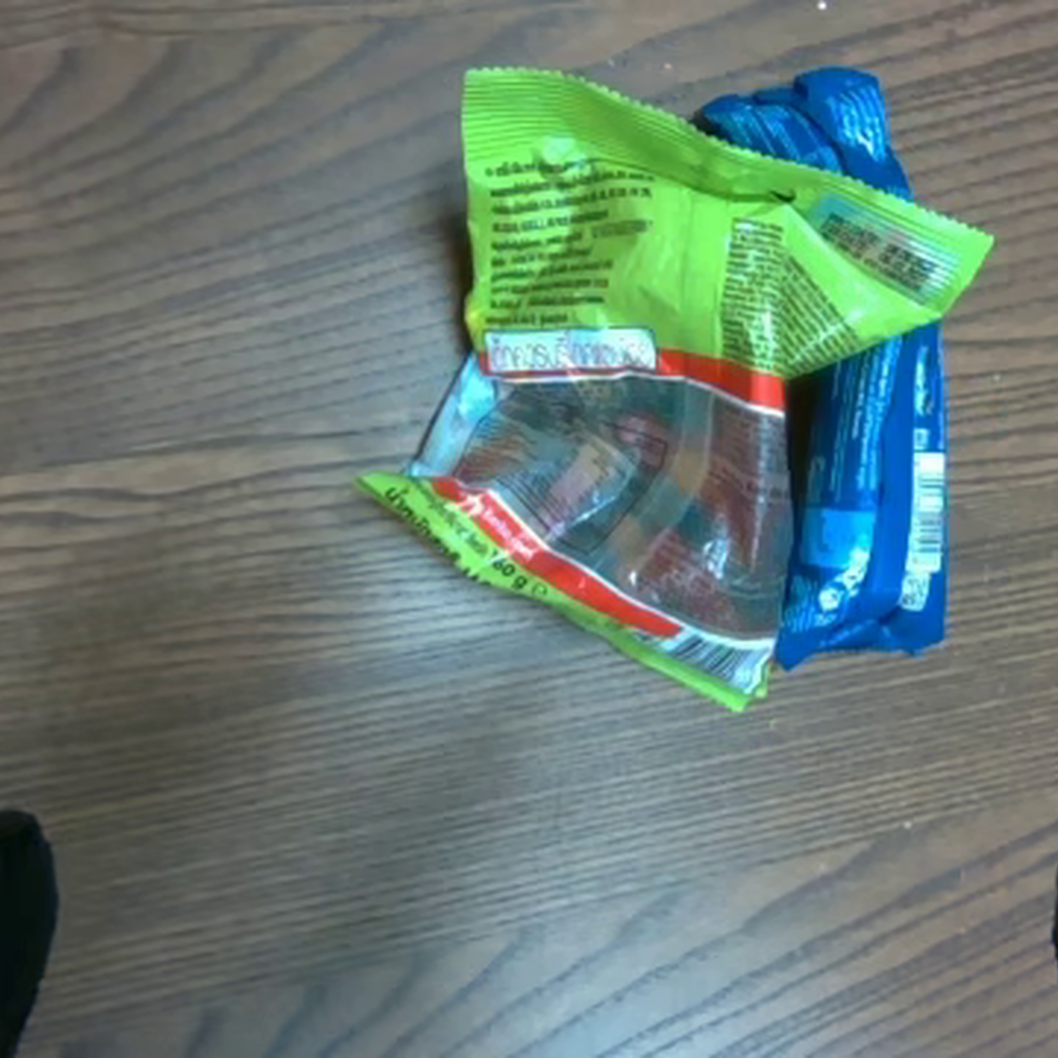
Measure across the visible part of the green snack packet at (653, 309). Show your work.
Physical size ≈ 12.8 cm
Edge pixels: (511, 589), (735, 149)
Size in pixels = √((735 − 511)² + (589 − 149)²) = 494 px
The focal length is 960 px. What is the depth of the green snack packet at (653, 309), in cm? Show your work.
Distance from the camera = focal length × physical size ÷ size in pixels = 960 × 12.8 ÷ 494 = 24.9 cm
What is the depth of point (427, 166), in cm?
29.5
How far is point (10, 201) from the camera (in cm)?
27.3
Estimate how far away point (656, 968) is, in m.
0.299
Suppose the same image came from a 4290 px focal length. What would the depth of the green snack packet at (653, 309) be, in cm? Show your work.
Distance from the camera = focal length × physical size ÷ size in pixels = 4290 × 12.8 ÷ 494 = 111.2 cm
